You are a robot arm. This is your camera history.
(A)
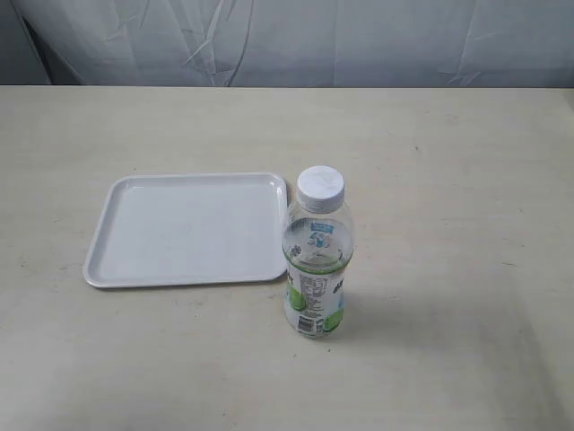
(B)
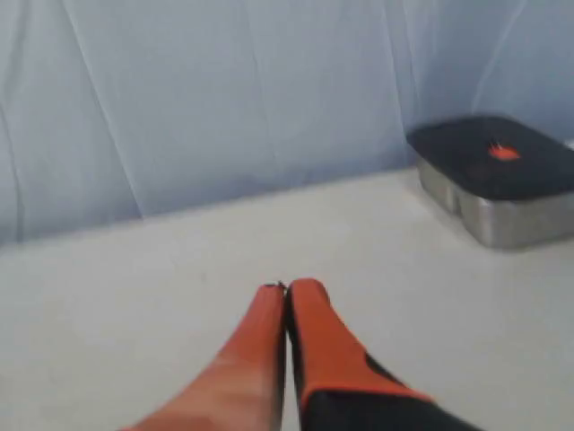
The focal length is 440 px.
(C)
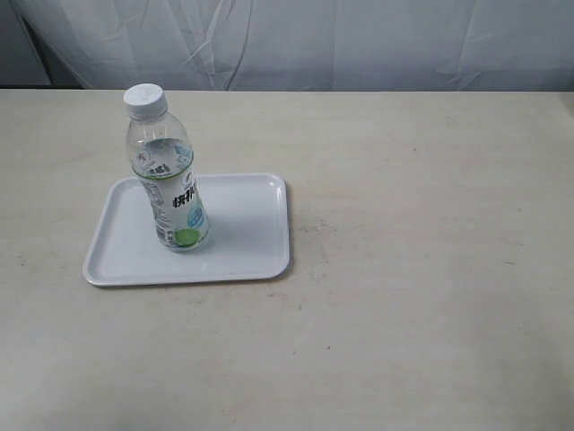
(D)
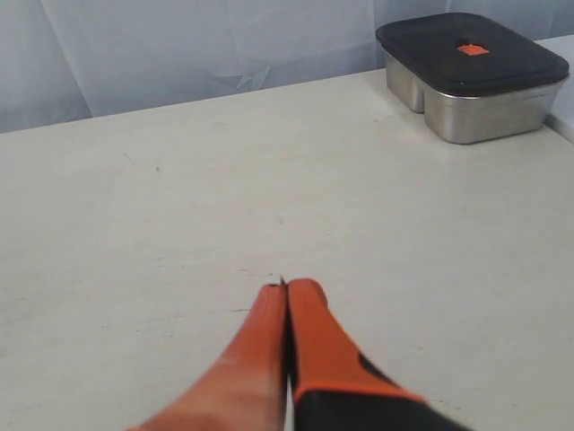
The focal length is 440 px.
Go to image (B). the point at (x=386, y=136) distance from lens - 74.0 centimetres
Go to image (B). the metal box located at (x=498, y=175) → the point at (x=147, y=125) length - 51.3 centimetres
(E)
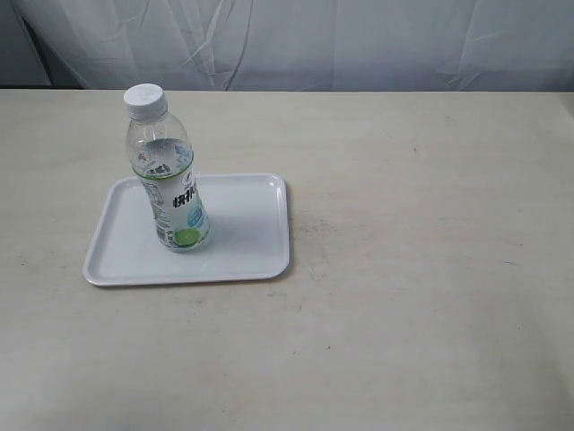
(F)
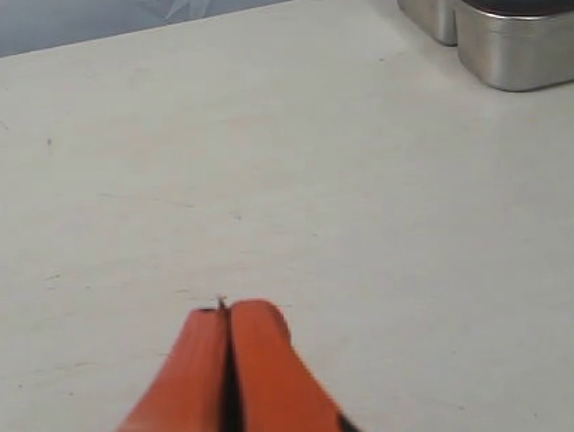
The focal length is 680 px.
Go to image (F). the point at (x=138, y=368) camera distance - 34.2 centimetres
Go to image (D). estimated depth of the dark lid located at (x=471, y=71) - 47.8 centimetres
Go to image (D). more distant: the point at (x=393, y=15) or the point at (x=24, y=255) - the point at (x=393, y=15)
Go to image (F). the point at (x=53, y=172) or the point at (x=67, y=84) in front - the point at (x=53, y=172)
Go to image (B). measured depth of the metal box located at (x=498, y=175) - 51.0 centimetres
